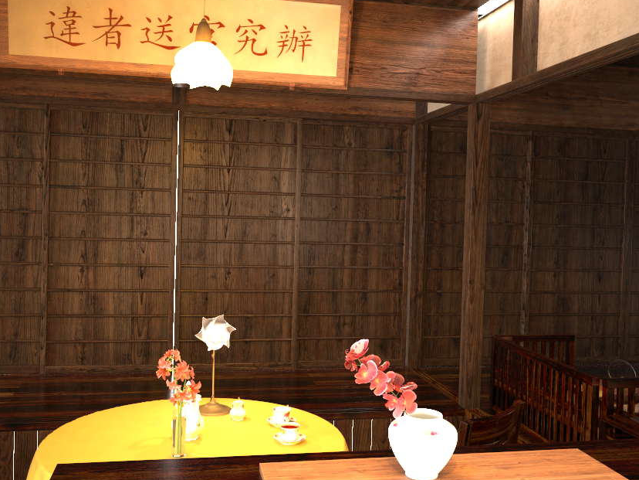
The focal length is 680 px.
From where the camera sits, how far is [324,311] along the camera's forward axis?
556 centimetres

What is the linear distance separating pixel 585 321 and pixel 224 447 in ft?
13.5

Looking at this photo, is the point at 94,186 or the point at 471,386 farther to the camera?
the point at 94,186

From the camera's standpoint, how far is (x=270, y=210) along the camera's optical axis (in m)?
5.39

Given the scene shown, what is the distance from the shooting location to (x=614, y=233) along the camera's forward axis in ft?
19.7

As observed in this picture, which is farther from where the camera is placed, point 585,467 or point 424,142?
point 424,142

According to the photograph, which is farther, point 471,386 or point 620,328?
point 620,328

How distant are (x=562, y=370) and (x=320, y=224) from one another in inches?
96.5

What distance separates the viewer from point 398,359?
18.7ft

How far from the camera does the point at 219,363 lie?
5.35 meters

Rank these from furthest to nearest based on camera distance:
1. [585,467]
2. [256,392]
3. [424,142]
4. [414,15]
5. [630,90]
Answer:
[630,90]
[424,142]
[256,392]
[414,15]
[585,467]

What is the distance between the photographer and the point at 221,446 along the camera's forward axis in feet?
9.63

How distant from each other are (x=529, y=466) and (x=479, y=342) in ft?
8.43

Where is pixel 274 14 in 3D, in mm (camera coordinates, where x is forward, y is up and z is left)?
(4067, 1347, 270)

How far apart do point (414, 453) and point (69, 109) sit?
4.14 m

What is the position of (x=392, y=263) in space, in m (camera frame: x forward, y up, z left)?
(5.66, -0.20, -0.60)

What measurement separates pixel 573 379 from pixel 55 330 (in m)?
3.64

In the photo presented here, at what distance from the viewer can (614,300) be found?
6.03m

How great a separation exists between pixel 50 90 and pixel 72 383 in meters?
2.13

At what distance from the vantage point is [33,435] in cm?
399

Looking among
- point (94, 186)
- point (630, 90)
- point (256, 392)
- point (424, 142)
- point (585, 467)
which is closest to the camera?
point (585, 467)

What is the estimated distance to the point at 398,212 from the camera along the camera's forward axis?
18.5ft

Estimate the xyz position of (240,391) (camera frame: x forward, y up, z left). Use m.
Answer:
(4.78, -1.05, 0.55)
